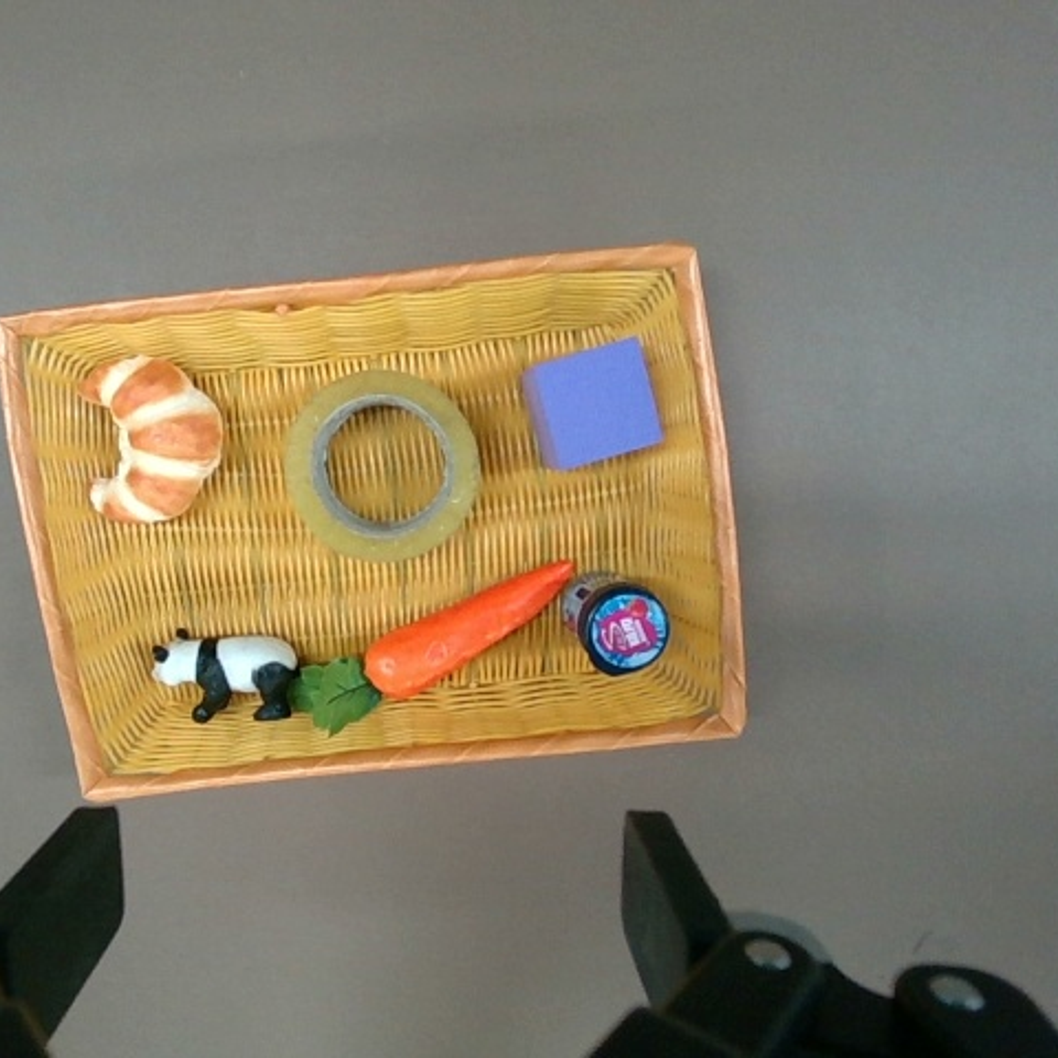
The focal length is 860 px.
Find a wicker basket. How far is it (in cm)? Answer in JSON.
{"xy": [234, 567], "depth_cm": 54.7}
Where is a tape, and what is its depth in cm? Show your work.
Pixel: (378, 541)
Edges: (339, 380), (424, 550)
Span in pixels = sqrt((424 - 339)^2 + (550 - 380)^2) = 190 px
Actual span ≈ 10.9 cm
Depth = focal length * actual span / span in pixels = 860 * 10.9 / 190 = 49.3 cm
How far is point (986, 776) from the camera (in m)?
0.569
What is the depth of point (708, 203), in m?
0.529
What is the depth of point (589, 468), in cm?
54.0
